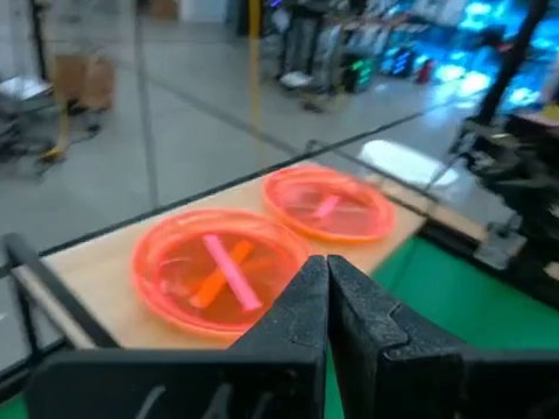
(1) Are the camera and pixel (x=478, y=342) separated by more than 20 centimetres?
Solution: Yes.
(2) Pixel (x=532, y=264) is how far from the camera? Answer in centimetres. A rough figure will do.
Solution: 62 centimetres.
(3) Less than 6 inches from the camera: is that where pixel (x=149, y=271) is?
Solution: No.
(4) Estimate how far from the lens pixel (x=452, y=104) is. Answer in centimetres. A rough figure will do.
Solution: 458 centimetres.
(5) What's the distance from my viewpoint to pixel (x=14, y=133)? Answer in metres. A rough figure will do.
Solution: 2.23 metres.
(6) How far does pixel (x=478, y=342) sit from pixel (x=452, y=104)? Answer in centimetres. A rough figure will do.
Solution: 472 centimetres.
